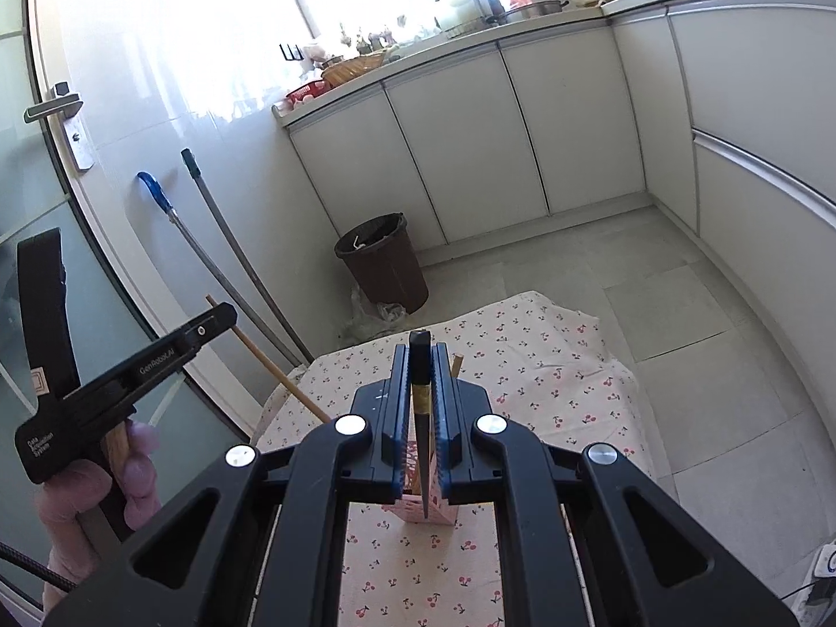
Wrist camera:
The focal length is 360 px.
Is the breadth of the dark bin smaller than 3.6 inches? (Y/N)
N
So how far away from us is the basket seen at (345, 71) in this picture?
about 45.2 inches
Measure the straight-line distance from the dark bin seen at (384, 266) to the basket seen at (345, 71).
about 29.1 inches
